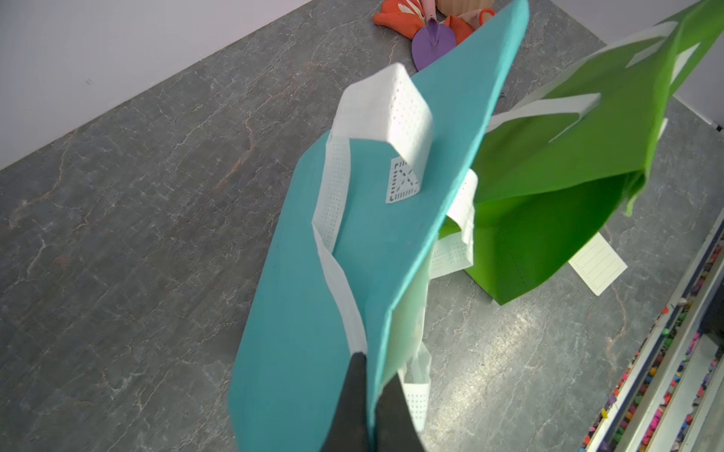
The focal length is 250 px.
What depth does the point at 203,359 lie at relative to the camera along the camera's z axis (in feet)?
0.932

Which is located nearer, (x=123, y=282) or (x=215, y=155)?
(x=123, y=282)

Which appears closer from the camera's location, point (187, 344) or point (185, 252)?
point (187, 344)

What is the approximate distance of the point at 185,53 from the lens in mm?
383

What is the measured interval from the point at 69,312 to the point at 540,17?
845mm

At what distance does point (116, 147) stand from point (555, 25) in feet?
2.515

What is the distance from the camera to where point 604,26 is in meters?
0.497

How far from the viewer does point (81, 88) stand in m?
0.332

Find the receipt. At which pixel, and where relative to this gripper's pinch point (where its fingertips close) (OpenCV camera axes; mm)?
(598, 264), offset (323, 4, 256)

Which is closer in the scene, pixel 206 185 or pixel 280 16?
pixel 206 185

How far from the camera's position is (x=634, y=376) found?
31.7 centimetres

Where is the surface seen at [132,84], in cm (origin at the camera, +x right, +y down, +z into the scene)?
(-33.6, -18.7, 36.6)

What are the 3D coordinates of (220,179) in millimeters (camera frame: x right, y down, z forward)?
(-197, -55, 345)

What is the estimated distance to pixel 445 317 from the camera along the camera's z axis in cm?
31.6

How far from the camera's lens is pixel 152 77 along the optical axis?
376 millimetres

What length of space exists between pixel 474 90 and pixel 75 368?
1.437ft

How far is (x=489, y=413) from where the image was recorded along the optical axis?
289 millimetres

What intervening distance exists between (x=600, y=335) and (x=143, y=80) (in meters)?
0.709
